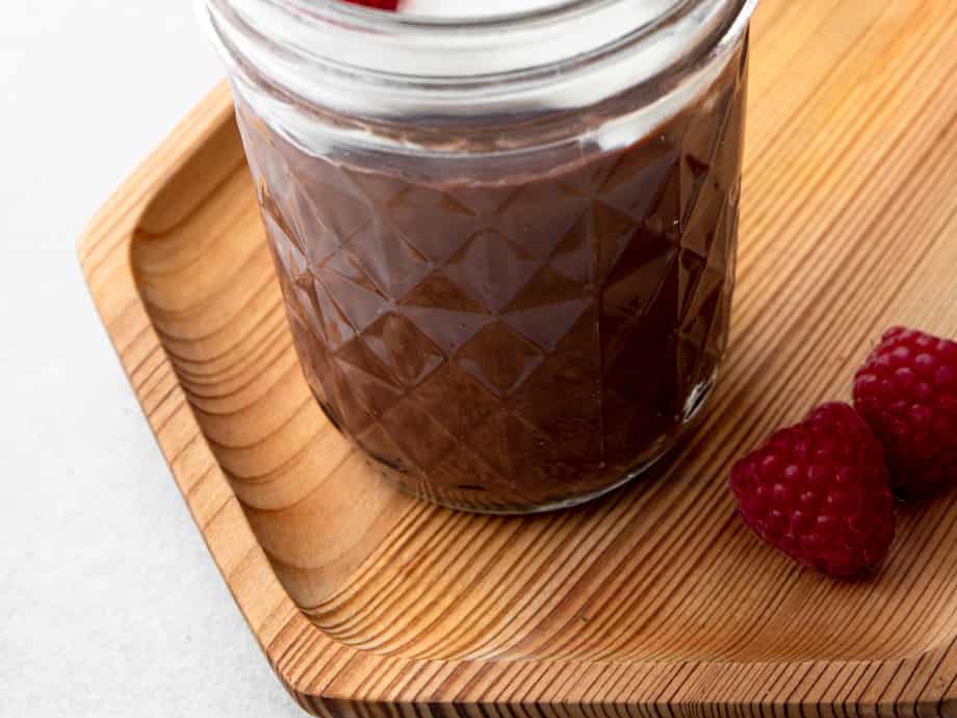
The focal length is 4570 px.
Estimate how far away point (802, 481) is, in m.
0.562
